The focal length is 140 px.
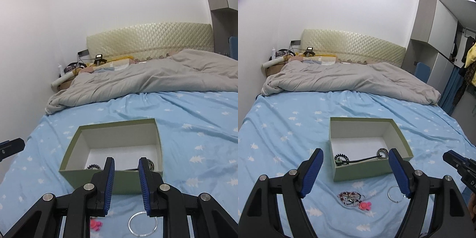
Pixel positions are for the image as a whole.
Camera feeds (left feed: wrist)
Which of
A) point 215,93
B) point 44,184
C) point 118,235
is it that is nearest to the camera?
point 118,235

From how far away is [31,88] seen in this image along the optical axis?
45.92 inches

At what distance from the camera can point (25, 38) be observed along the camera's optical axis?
98.9 cm

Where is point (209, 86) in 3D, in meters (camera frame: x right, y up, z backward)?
(0.510, 0.191, -0.631)

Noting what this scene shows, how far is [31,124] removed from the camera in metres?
1.159

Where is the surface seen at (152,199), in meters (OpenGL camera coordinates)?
(0.019, -0.047, -0.068)

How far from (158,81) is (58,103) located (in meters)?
0.634

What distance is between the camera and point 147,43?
59.50 inches

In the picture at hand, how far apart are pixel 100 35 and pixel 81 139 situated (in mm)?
1620

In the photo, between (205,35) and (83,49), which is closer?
(205,35)

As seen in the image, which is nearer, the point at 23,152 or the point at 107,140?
the point at 107,140

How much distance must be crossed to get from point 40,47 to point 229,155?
1.865 metres

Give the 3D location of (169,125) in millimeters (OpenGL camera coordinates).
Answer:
(190, -25, -481)

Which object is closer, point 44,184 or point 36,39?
point 44,184

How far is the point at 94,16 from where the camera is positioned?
1.435m

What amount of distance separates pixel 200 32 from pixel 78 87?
166.3 centimetres

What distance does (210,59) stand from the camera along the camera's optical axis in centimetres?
83.6

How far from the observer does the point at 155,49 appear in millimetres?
1525

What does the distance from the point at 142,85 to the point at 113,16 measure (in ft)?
4.487

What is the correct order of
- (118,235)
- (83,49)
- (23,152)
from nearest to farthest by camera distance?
(118,235), (23,152), (83,49)

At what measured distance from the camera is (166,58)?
1.226m

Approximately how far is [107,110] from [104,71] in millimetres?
853

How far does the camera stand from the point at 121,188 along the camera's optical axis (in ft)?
0.939
